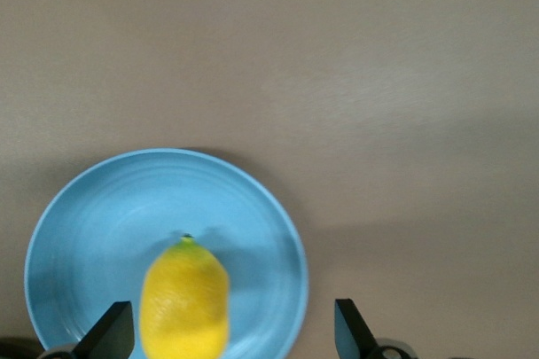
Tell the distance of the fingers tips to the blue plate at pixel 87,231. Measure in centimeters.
About 14.2 cm.
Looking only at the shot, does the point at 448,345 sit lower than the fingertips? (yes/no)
Yes.
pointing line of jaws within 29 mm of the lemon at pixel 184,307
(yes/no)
No.
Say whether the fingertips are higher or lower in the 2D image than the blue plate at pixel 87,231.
Lower.
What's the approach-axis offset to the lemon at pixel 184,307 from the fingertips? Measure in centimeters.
About 4.2 cm.
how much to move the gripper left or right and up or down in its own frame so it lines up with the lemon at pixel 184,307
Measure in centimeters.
Left: 3.3 cm, then down: 2.3 cm.
